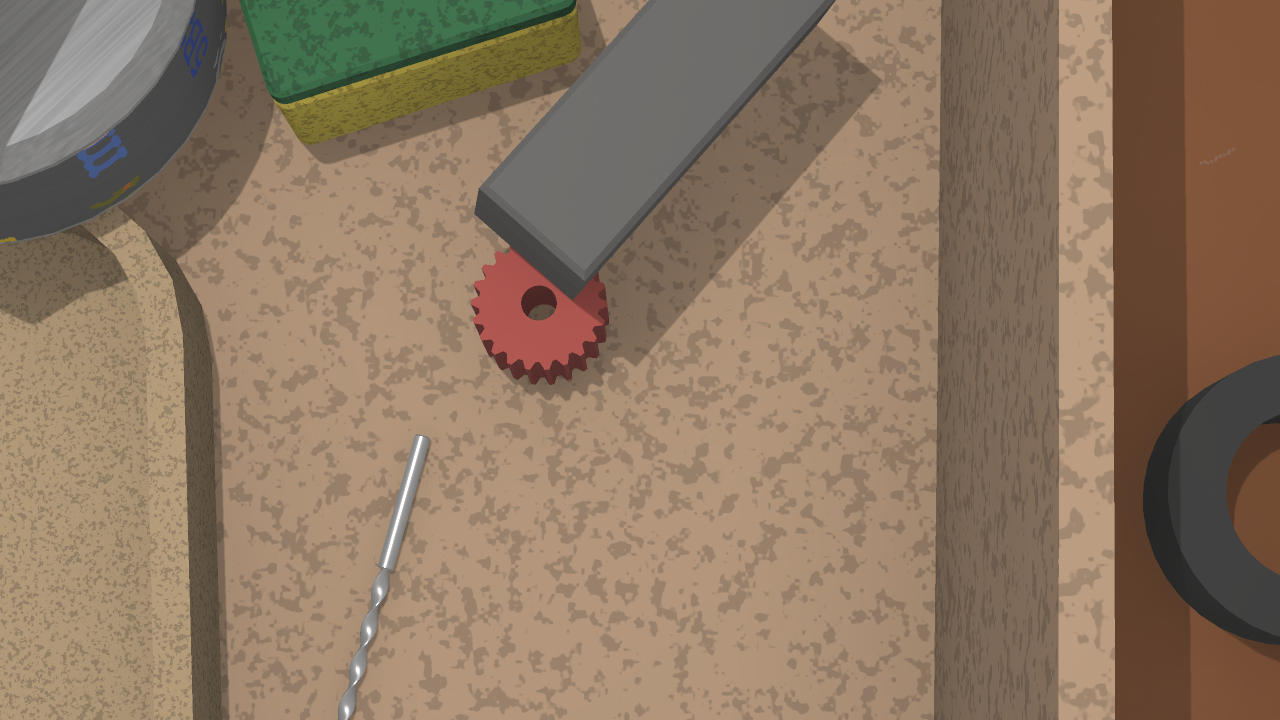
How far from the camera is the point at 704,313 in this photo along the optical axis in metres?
0.390

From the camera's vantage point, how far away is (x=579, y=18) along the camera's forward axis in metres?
0.400

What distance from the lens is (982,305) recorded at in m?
0.336

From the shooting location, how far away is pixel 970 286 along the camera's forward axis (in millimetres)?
349

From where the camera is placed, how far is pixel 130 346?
38.6 cm

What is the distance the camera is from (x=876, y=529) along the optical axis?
383 millimetres

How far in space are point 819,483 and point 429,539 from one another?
0.247 ft

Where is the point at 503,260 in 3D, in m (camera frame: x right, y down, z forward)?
(-0.025, -0.018, 0.373)

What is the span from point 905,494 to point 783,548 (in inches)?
1.01

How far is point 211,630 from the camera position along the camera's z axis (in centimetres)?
37.3

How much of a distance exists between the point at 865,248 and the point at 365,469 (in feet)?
0.347

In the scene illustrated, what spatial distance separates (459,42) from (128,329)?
3.40 inches

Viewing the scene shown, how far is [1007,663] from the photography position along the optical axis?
0.301 meters

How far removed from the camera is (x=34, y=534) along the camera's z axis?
38.0 centimetres

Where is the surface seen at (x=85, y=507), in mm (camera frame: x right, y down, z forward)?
(-105, 28, 381)

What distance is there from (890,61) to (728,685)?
0.415 ft

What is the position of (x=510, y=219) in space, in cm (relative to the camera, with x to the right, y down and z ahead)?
(-2.2, -2.4, 34.7)

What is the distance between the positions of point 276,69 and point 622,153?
6.7 cm
